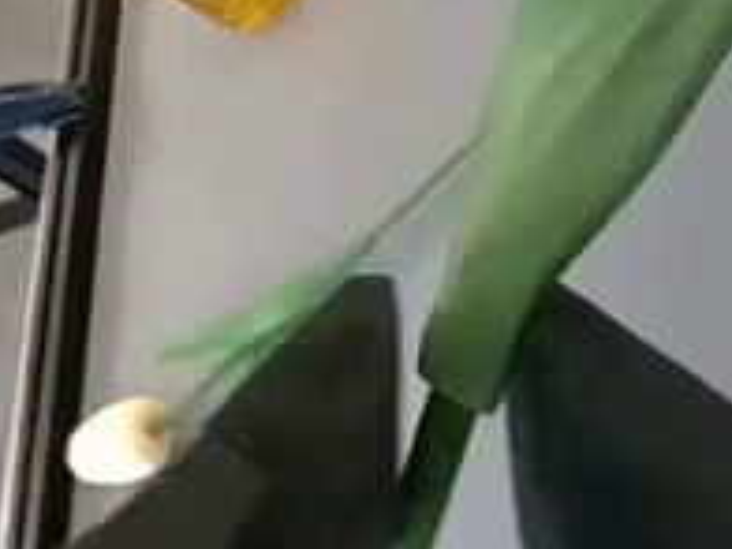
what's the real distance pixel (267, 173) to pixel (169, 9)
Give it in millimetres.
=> 141 millimetres
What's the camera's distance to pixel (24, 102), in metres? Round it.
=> 0.61 metres
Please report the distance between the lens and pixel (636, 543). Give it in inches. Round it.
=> 3 inches
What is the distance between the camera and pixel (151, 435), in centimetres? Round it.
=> 50 centimetres
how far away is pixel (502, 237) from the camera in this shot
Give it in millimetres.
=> 96 millimetres
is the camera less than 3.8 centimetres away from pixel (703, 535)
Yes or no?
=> No
